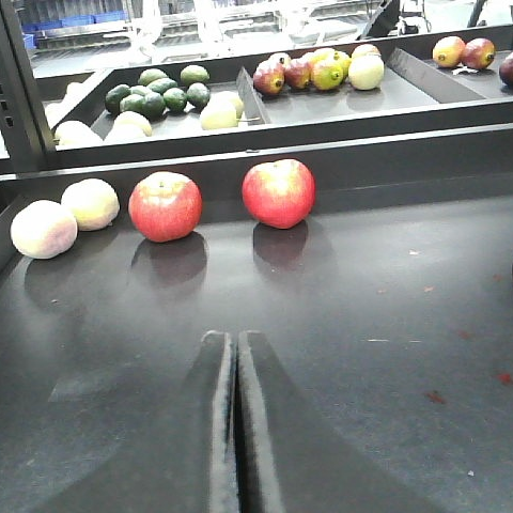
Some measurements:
> Distance of the apple at [166, 202] from the lens?
~686 mm
> Grasp planning: width of the apple at [166, 202]?
~97 mm
